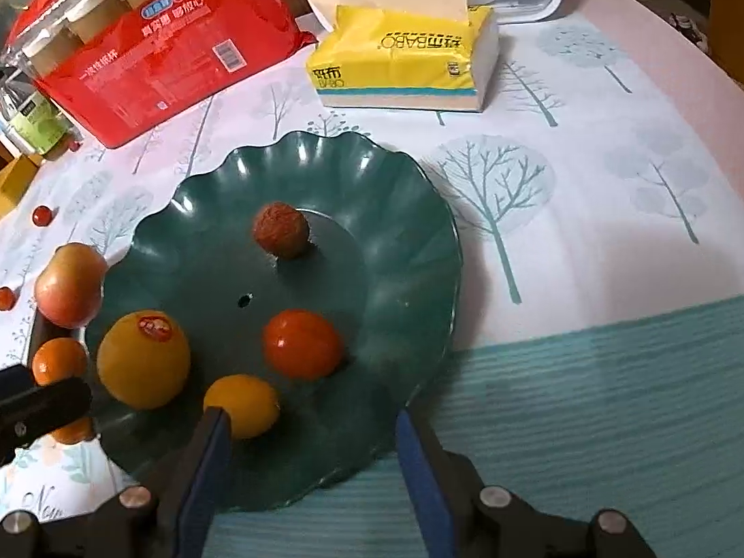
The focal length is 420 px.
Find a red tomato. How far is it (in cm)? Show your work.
Location: (302, 345)
Opposite edges: (262, 340), (344, 348)
Apparent size = √((344 - 262)² + (348 - 340)²) = 82 px
Actual size ≈ 3.8 cm
Depth = focal length × actual size / apparent size = 420 × 3.8 / 82 = 19.5 cm
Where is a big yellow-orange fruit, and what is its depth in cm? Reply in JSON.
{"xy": [143, 357], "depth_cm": 20.2}
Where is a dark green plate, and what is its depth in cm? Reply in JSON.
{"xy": [381, 271], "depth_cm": 21.6}
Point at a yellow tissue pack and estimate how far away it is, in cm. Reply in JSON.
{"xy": [381, 56], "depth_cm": 25.2}
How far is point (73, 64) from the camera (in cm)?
33.8
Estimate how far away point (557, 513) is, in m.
0.14
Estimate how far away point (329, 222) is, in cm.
24.9
